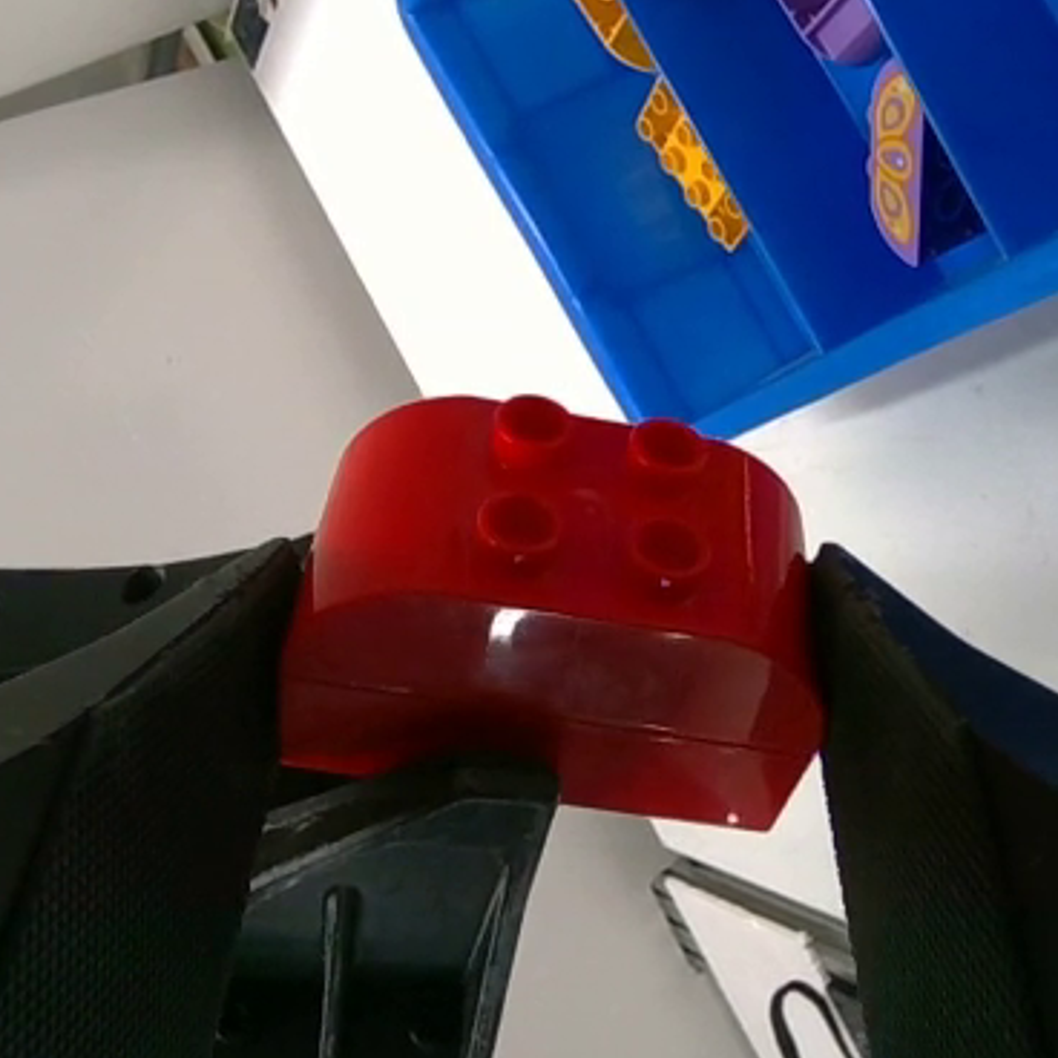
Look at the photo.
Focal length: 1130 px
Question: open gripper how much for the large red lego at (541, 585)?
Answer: Roughly 56 mm.

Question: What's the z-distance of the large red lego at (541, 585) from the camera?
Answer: Roughly 119 mm.

